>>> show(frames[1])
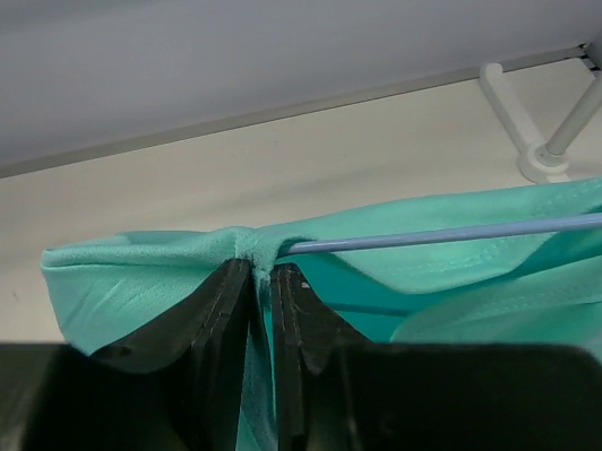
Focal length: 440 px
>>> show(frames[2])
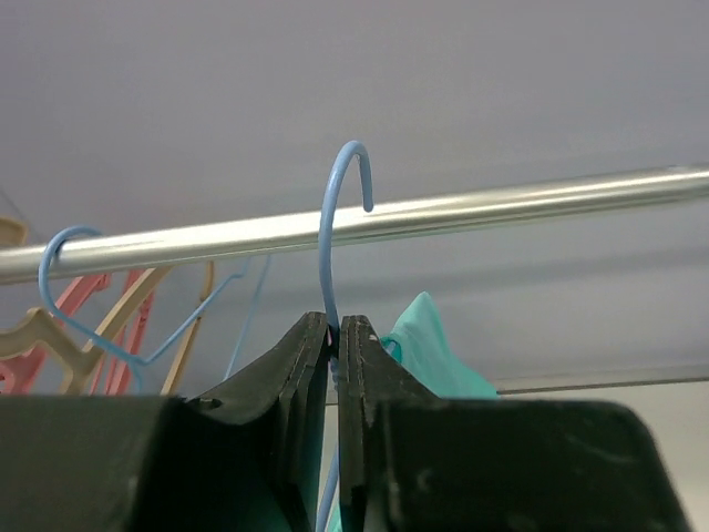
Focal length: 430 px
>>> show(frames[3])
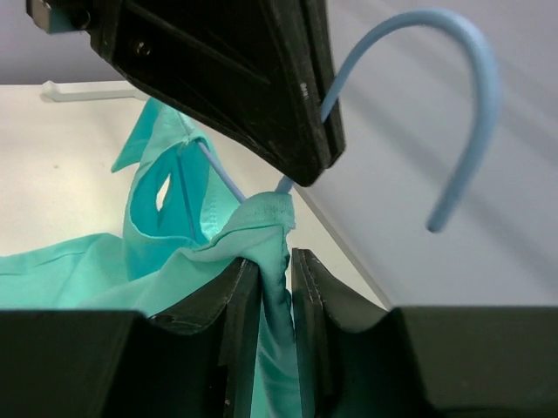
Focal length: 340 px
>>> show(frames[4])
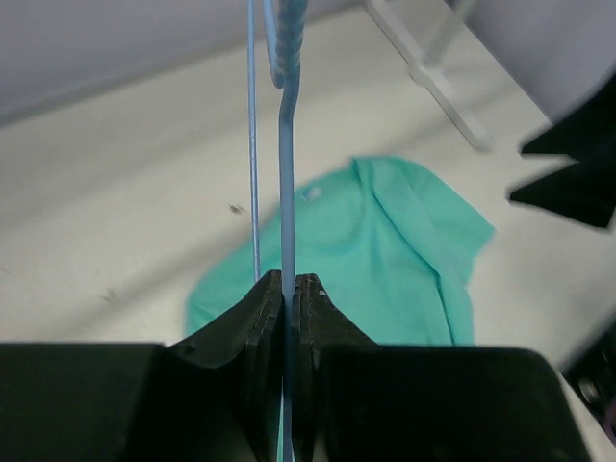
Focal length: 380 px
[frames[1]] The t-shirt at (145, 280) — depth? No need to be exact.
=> It's 16 centimetres away.
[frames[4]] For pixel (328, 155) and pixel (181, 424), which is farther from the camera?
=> Pixel (328, 155) is further away.
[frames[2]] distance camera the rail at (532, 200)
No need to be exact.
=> Approximately 20 centimetres.
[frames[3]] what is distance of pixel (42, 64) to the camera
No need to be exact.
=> Around 67 centimetres.
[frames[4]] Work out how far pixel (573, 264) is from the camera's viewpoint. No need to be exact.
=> It's roughly 61 centimetres from the lens.
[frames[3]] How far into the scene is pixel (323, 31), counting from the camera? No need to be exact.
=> The camera is 11 centimetres from pixel (323, 31).
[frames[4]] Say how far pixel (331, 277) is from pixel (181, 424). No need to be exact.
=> About 49 centimetres, straight-line.
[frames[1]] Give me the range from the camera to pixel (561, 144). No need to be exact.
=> About 59 centimetres.
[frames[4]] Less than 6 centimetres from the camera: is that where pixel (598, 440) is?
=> Yes
